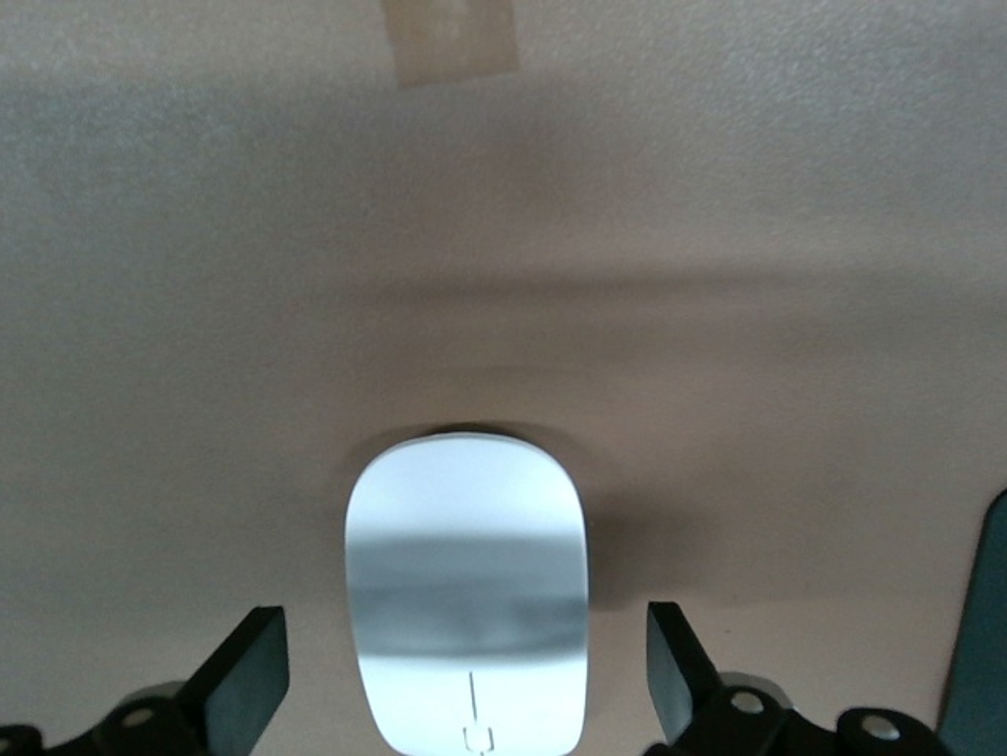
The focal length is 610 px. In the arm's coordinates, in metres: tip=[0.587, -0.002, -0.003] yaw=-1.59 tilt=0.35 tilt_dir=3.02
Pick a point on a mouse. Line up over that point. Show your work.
Mouse: at (468, 591)
Going straight down, the gripper lands at: (470, 615)
Gap right in the picture ≈ 0.001 m
Gap up in the picture ≈ 0.016 m
Picture right, in the arm's axes = (cos(yaw), sin(yaw)) = (cos(-1.59), sin(-1.59)) = (-0.019, -1.000)
Picture up, in the arm's axes = (-sin(yaw), cos(yaw)) = (1.000, -0.019)
Move = gap right · picture right + gap up · picture up = 0.001 · (-0.019, -1.000) + 0.016 · (1.000, -0.019) = (0.016, -0.001) m
New position = tip + move = (0.587, -0.002) + (0.016, -0.001) = (0.603, -0.003) m
Distance to move = √(0.016² + (-0.001)²) = 0.016 m
Lined up to begin with (within 0.02 m)? 0.016 < 0.02, so yes
